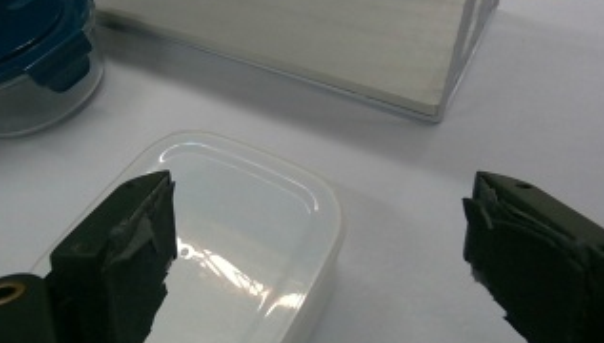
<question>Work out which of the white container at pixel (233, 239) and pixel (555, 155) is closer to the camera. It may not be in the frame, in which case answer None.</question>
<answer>white container at pixel (233, 239)</answer>
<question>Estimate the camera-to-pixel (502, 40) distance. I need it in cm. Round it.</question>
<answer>34</answer>
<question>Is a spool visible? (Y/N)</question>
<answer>N</answer>
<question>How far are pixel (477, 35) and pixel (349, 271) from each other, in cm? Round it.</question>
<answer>22</answer>
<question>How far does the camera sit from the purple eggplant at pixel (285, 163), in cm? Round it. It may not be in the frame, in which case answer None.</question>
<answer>None</answer>
